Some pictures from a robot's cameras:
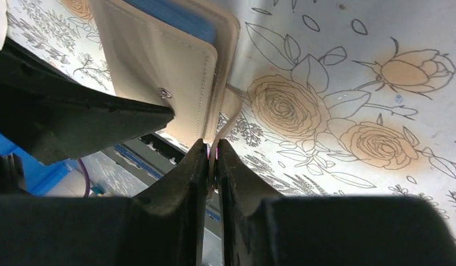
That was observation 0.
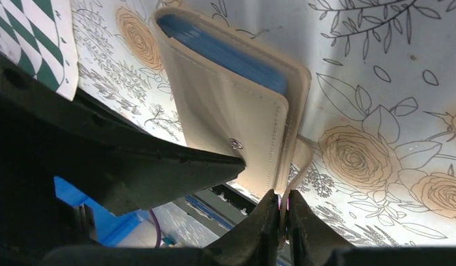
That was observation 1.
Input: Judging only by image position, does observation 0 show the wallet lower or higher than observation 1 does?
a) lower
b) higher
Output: b) higher
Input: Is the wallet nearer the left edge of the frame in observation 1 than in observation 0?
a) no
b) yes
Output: a) no
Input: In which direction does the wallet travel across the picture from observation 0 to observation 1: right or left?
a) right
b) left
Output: a) right
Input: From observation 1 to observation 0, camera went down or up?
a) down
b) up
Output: a) down
